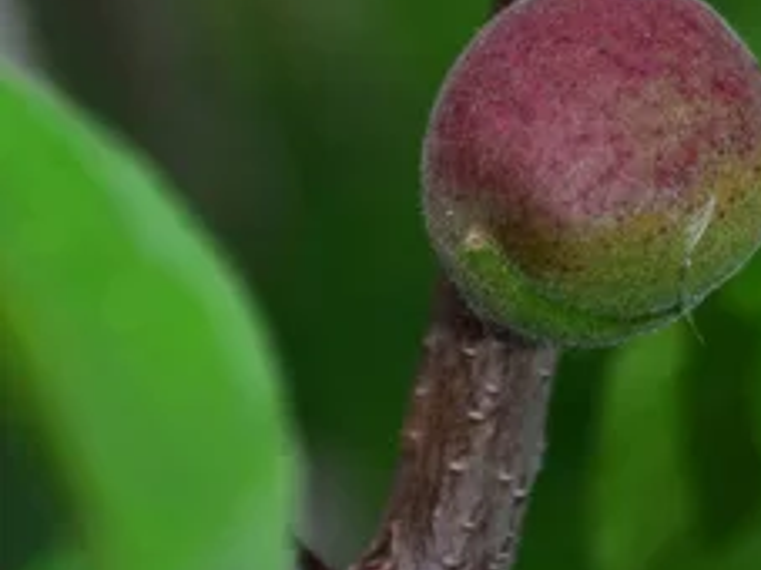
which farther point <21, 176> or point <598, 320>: Point <598, 320>.
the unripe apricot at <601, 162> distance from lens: 36.6 centimetres.
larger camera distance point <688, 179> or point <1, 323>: Point <688, 179>.
